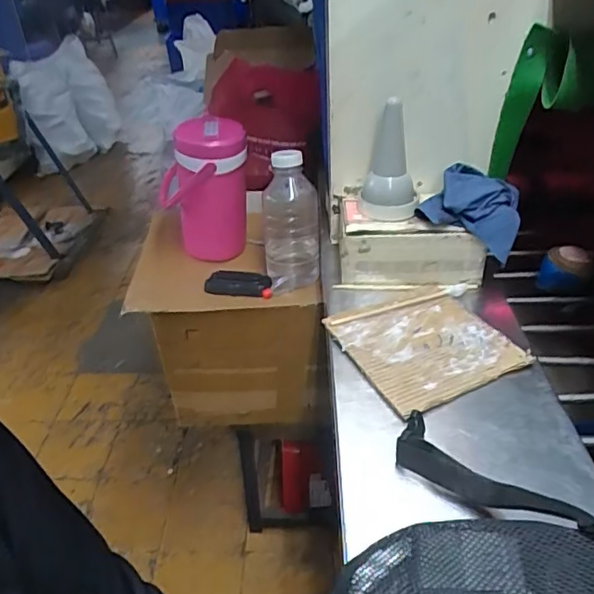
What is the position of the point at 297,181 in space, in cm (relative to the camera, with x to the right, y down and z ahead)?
(0.1, -17.9, 82.2)

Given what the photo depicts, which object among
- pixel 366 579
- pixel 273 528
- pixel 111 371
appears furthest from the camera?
pixel 111 371

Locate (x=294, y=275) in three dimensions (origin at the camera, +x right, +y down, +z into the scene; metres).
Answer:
(-0.004, -0.037, 0.907)

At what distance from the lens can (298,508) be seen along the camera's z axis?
125.0 cm

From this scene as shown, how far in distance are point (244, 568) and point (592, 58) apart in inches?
47.46

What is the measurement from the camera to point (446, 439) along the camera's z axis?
1.683 ft

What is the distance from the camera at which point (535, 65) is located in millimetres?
680

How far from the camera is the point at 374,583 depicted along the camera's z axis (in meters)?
0.347

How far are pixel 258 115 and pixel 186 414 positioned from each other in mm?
591

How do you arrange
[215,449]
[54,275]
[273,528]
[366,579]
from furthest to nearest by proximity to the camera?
1. [54,275]
2. [215,449]
3. [273,528]
4. [366,579]

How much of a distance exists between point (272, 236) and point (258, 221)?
0.184 meters

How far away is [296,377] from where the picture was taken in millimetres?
952

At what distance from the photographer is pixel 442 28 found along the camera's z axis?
64.5 centimetres

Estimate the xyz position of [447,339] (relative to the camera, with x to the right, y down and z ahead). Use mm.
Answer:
(180, 51, 632)

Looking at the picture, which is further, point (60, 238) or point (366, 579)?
point (60, 238)

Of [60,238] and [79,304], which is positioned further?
[60,238]

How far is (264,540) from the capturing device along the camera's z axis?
1287 mm

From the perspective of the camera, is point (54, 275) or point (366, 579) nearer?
point (366, 579)

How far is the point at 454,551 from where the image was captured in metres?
0.362

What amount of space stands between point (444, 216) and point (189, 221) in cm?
48.2

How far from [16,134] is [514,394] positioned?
2.192 metres

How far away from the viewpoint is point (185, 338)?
2.944 feet

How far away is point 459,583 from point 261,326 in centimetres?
58.4
